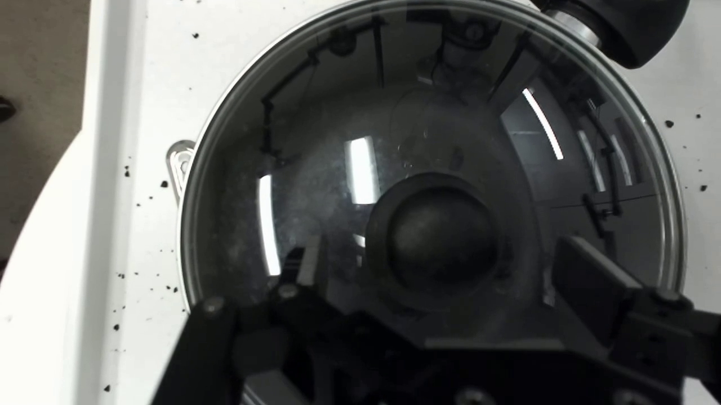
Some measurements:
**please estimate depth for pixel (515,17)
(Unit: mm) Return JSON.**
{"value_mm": 214}

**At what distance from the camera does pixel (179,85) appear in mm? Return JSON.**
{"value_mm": 334}

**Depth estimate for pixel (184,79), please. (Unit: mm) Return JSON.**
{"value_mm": 334}

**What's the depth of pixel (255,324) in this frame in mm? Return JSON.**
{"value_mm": 110}

